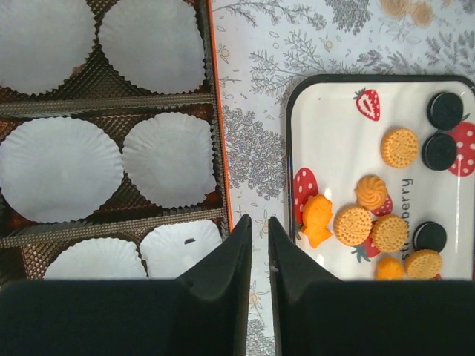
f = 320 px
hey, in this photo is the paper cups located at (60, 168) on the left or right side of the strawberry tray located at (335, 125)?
left

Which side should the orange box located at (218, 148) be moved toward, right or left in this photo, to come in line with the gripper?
right

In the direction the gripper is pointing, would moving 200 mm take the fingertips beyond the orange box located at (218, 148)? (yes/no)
yes

